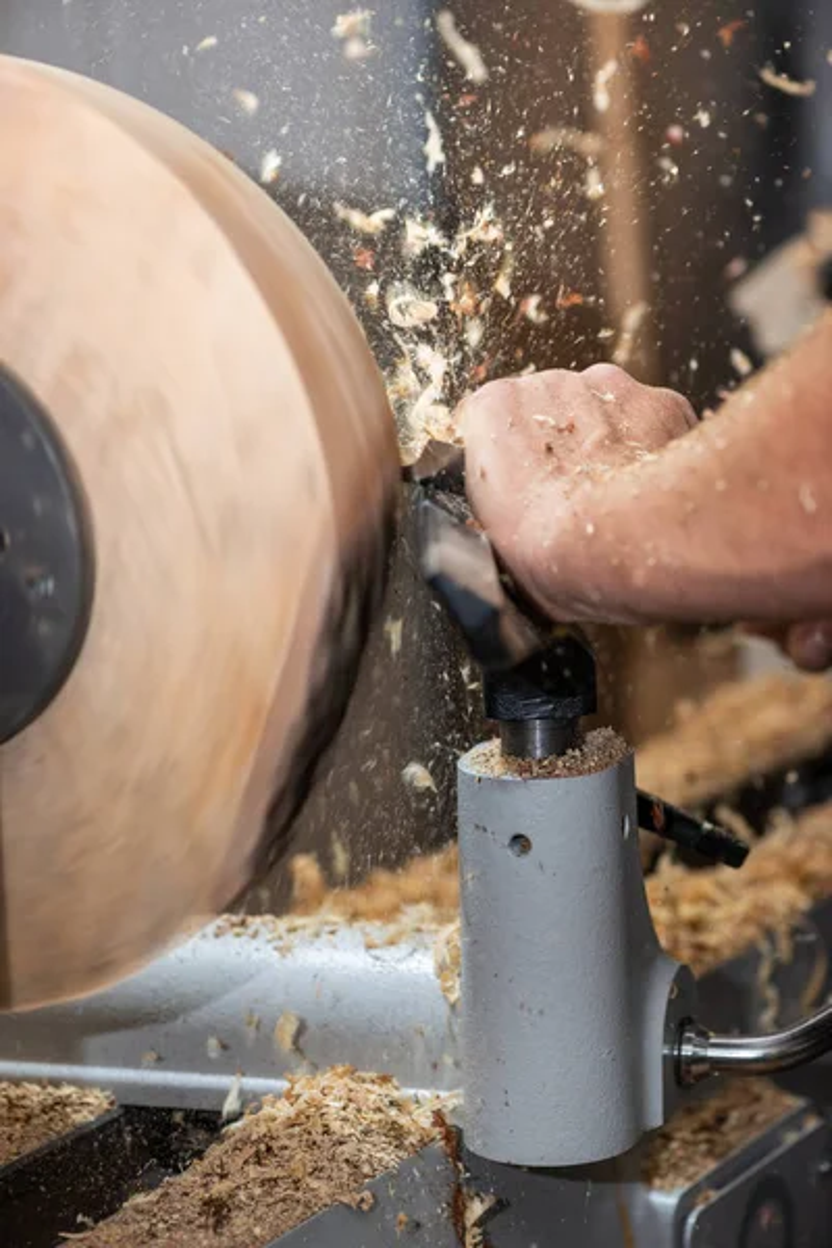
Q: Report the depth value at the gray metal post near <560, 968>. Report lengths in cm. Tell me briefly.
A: In camera coordinates, the gray metal post near <560, 968> has a depth of 90.1 centimeters.
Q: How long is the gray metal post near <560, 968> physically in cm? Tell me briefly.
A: The physical length of the gray metal post near <560, 968> comes to roughly 14.0 centimeters.
